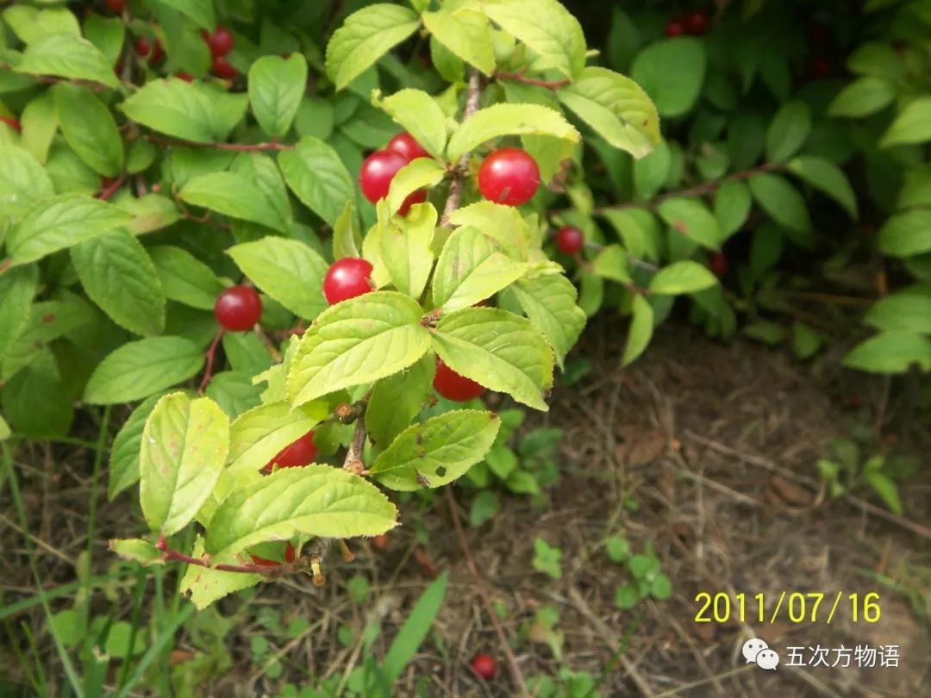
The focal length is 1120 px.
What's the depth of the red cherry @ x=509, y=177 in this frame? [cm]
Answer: 25.8 centimetres
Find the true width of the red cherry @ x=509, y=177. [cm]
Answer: 1.3 centimetres
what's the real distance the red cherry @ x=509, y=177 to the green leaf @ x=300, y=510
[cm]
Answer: 9.3 centimetres
